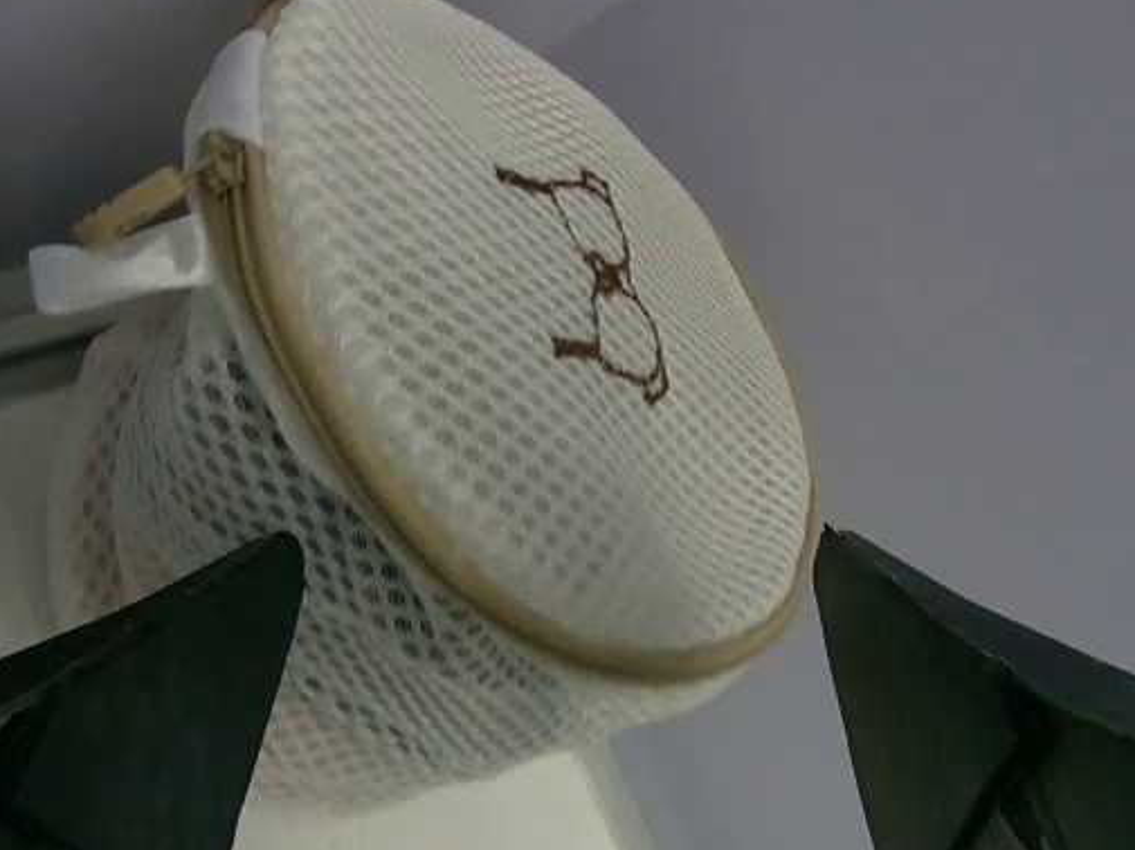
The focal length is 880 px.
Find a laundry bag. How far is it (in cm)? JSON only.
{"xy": [437, 336], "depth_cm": 15.0}
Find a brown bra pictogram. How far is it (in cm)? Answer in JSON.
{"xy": [612, 270], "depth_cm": 19.8}
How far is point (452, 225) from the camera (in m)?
0.16
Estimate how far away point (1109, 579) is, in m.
0.27
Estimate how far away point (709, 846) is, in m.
0.36
